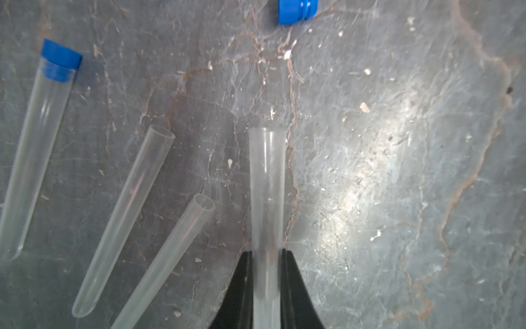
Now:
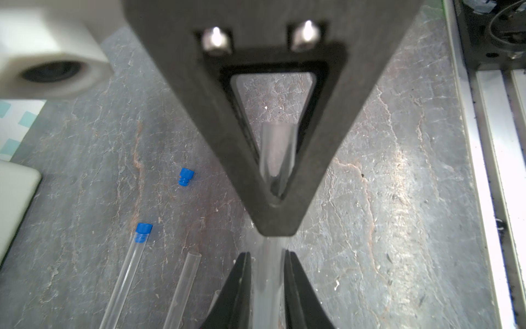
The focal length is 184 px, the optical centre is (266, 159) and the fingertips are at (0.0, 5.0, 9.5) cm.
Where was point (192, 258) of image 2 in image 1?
[157, 137]
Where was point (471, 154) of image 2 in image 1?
out of view
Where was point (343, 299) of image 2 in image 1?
[376, 252]
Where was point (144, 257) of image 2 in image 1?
[72, 108]
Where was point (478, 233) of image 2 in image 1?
out of view
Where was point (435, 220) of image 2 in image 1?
out of view
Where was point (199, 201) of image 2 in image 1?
[177, 37]
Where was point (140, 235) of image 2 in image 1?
[54, 67]
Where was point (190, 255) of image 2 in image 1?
[154, 132]
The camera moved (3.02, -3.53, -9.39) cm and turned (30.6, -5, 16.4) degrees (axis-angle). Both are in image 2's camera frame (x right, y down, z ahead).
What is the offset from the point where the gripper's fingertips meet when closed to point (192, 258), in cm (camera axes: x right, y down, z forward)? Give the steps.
Same point in image 1: (157, 137)
Lens distortion: small
Without the rotation = (157, 137) rotated by (-30.6, 5, -16.4) degrees = (178, 271)
Shift in x = 178 − 192 = -14 px
Pixels from centre = 178 − 266 = -88 px
Depth = (focal length × move right − pixels from centre × move ahead) / shift = (184 × 3.02 − (-88) × (-9.39)) / (-14) = (555.68 − 826.32) / (-14) = -270.64 / (-14) = 19.3 cm
Right of the camera ≈ -7.8 cm
Down from the camera ≈ 9.7 cm
Offset = (right, down, depth) − fingertips = (-7.8, 9.7, 19.3) − (0.0, 5.0, 9.5) = (-7.8, 4.7, 9.8) cm
If I closed now, would that point be between the fingertips? no
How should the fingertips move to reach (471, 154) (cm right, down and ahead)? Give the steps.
Same point in image 1: out of view, so can't triangulate
Depth ≈ 18.1 cm
Right of the camera ≈ 20.3 cm
Down from the camera ≈ -0.4 cm
Offset = (right, down, depth) − fingertips = (20.3, -0.4, 18.1) − (0.0, 5.0, 9.5) = (20.3, -5.4, 8.6) cm
If I closed now, would that point be between the fingertips? no
